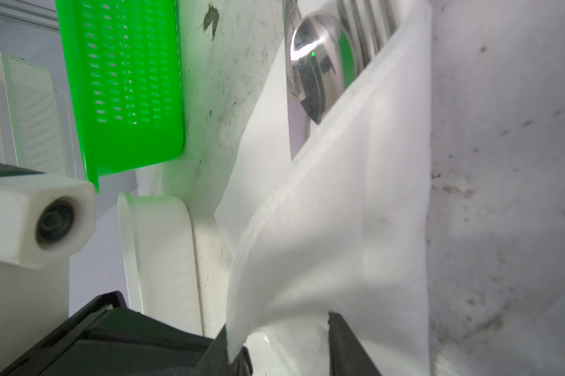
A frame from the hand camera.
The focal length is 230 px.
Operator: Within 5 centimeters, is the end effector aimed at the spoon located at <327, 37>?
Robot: No.
